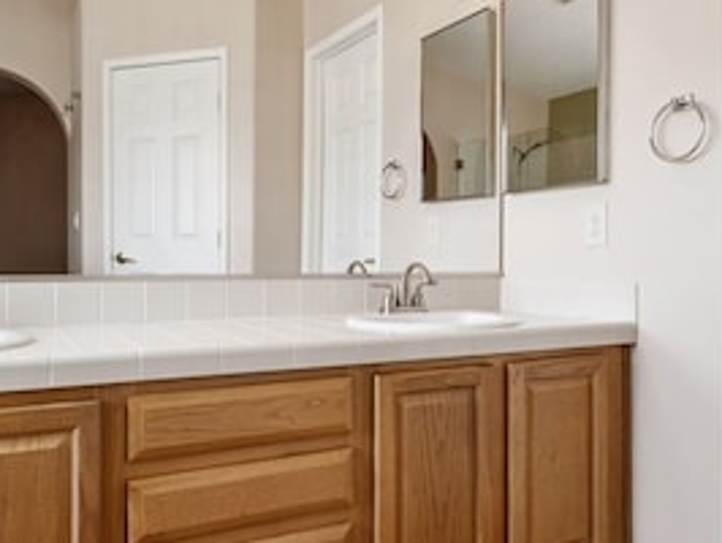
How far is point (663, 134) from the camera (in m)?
1.966
